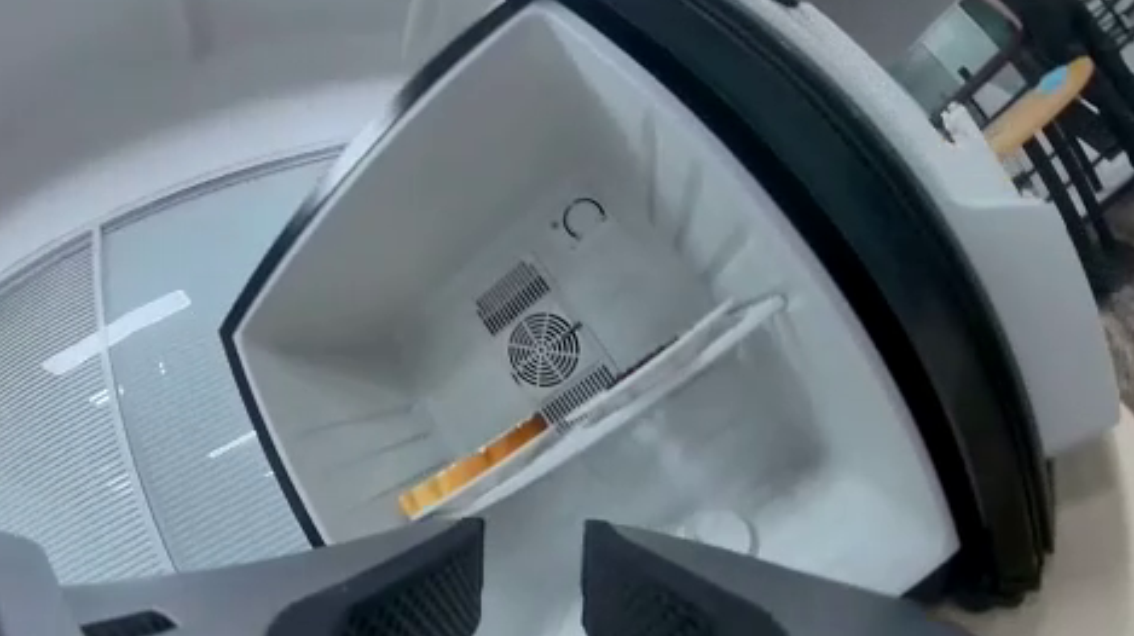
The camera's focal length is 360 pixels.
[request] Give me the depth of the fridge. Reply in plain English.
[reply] I'd say 0.370 metres.
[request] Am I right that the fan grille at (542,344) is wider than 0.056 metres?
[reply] Yes.
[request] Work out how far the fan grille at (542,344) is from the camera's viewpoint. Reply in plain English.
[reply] The camera is 0.398 metres from the fan grille at (542,344).
